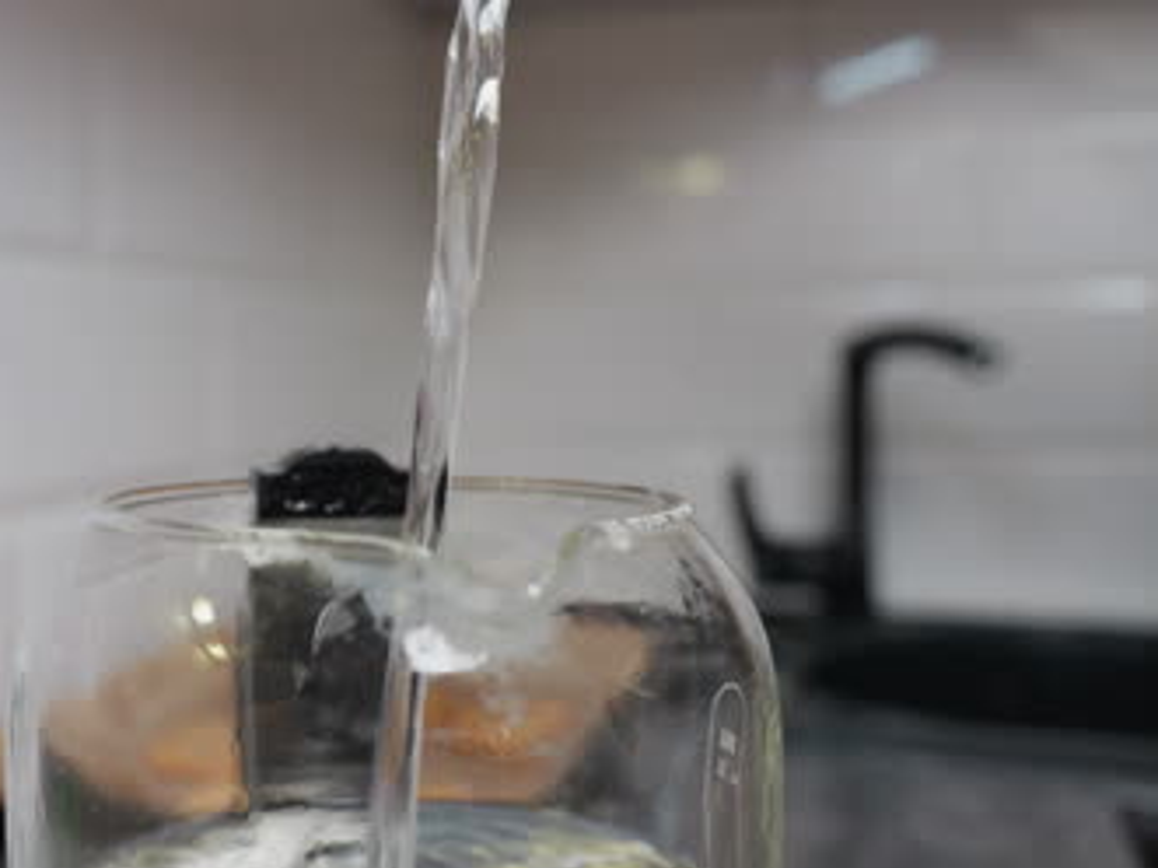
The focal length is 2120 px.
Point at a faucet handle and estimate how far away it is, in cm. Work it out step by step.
Location: (774, 551)
Edges: (732, 467), (816, 582)
Size in pixels = √((816 - 732)² + (582 - 467)²) = 142 px
Real size ≈ 11.4 cm
Distance = focal length × real size / size in pixels = 2120 × 11.4 / 142 = 170.2 cm
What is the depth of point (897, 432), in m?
1.783
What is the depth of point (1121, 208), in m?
1.706
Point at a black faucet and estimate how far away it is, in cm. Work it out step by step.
Location: (855, 477)
Edges: (799, 582), (921, 327)
Size in pixels = √((921 - 799)² + (582 - 327)²) = 283 px
Real size ≈ 22.7 cm
Distance = focal length × real size / size in pixels = 2120 × 22.7 / 283 = 170.0 cm
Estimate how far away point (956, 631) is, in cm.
168.7
